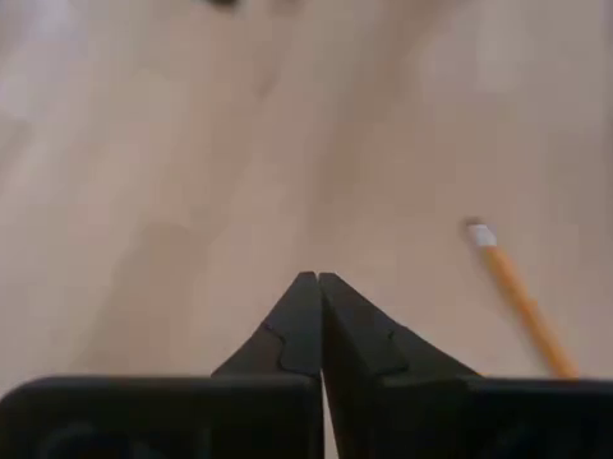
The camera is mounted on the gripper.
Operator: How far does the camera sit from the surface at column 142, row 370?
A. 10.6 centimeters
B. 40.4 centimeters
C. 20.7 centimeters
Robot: C. 20.7 centimeters
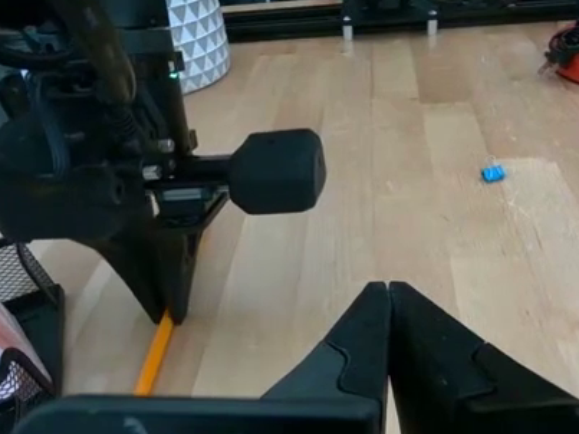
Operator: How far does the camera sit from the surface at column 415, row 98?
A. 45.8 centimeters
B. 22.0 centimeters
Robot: A. 45.8 centimeters
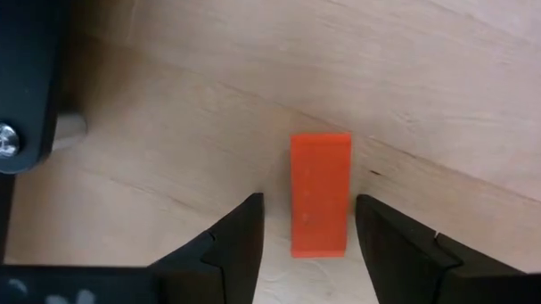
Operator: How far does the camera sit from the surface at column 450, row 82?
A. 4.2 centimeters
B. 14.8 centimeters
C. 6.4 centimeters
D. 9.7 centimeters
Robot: D. 9.7 centimeters
